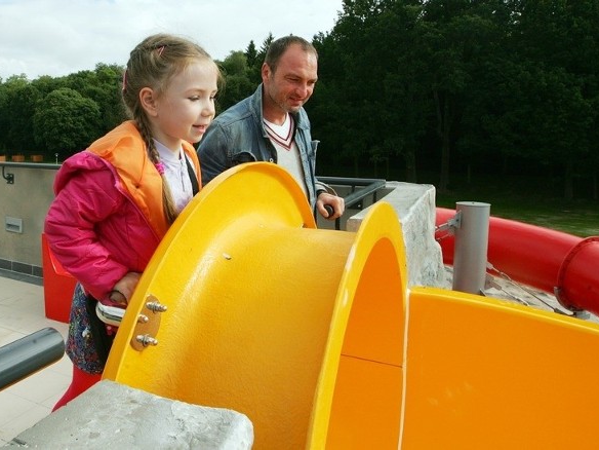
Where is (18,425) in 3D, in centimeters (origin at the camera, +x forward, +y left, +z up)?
(331, 175, -125)

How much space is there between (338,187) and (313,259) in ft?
14.6

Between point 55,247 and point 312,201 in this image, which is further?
point 312,201

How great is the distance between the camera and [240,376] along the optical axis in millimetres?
1225

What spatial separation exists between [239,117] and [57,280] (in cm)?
336

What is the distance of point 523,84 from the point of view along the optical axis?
24.8m

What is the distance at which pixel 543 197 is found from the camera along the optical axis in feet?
86.2

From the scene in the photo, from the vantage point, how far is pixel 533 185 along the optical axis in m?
27.8

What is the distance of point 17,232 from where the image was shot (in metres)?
6.64

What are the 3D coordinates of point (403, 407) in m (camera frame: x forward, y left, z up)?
(2.46, -0.49, -0.86)

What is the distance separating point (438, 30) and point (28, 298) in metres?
26.8

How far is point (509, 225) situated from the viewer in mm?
5769

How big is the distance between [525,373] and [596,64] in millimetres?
26462

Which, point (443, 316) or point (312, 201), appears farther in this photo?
point (312, 201)

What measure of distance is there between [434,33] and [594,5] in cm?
750

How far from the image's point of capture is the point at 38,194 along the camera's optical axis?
622 cm

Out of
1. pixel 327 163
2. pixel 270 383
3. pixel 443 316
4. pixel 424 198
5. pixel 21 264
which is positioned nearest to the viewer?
pixel 270 383

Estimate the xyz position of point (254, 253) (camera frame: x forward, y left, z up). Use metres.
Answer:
(1.48, 0.13, -0.08)

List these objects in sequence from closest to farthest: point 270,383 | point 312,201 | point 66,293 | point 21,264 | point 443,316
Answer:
point 270,383 → point 443,316 → point 312,201 → point 66,293 → point 21,264

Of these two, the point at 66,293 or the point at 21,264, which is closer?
the point at 66,293

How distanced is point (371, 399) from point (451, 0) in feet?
105

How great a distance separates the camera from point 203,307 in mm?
1341

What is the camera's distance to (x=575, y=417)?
2.21 metres
